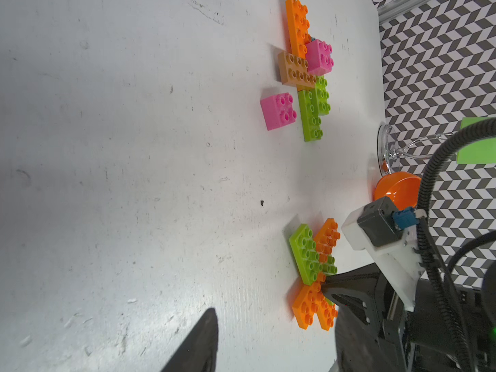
**Question:** How wide must the gripper open to fit around the loose pink square at (278,110)? Say it as you would aloud.
**Answer:** Four centimetres

**Question:** Give me the depth of the loose pink square at (278,110). Say it as you would aloud.
**Answer:** Twenty-five centimetres

